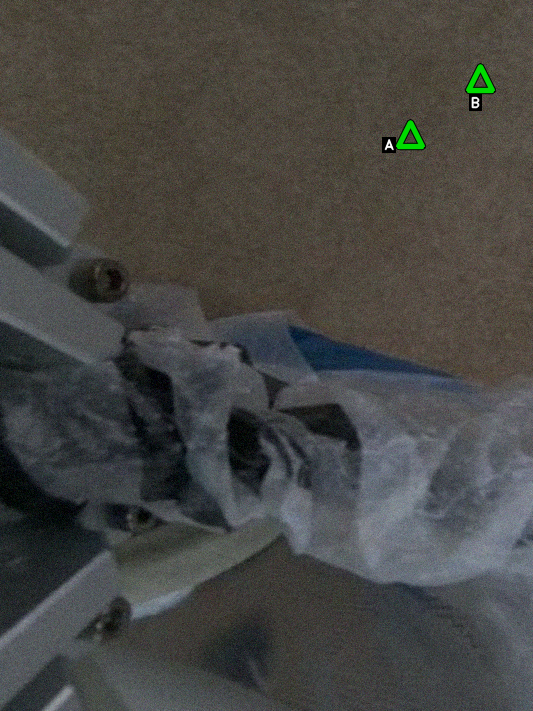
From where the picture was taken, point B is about 0.372 m away.
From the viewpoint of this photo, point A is 0.372 m away.
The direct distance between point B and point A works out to 0.057 m.
